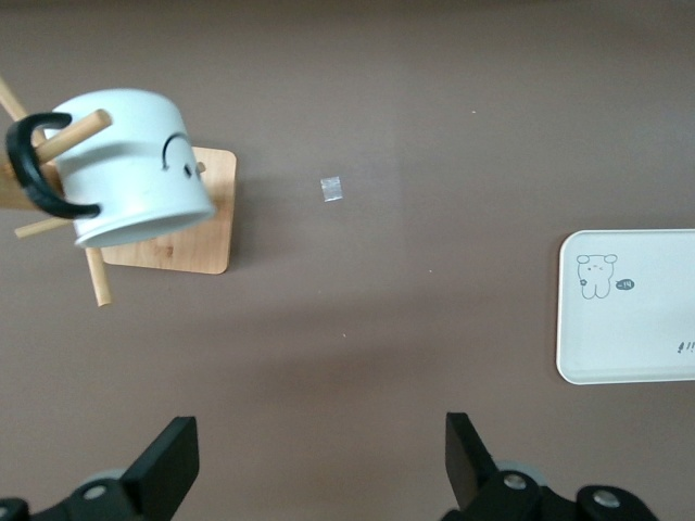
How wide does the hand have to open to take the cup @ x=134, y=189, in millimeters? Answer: Somewhere near 105 millimeters.
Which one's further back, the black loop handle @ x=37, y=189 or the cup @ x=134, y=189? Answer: The cup.
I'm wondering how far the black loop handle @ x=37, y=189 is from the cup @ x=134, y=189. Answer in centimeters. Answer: approx 5.0 centimeters
